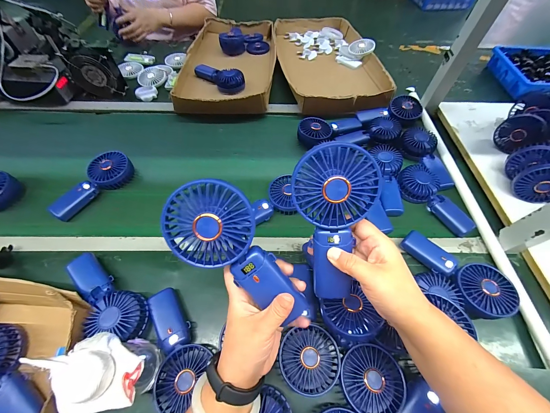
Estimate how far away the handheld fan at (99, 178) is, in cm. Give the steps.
Opposite edges: (48, 210), (129, 158)
True span ~ 21.8 cm
Apparent span = sqrt((129 - 48)**2 + (210 - 158)**2) = 96 px
Focal length ~ 240 px
Depth = focal length * true span / apparent span = 240 * 21.8 / 96 = 54.5 cm
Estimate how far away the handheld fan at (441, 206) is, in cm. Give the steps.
Opposite edges: (401, 170), (470, 233)
True span ~ 20.9 cm
Apparent span = sqrt((470 - 401)**2 + (233 - 170)**2) = 93 px
Depth = focal length * true span / apparent span = 240 * 20.9 / 93 = 53.9 cm
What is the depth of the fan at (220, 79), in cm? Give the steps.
Opposite edges: (195, 75), (245, 81)
True span ~ 16.1 cm
Apparent span = sqrt((245 - 195)**2 + (81 - 75)**2) = 50 px
Depth = focal length * true span / apparent span = 240 * 16.1 / 50 = 77.3 cm
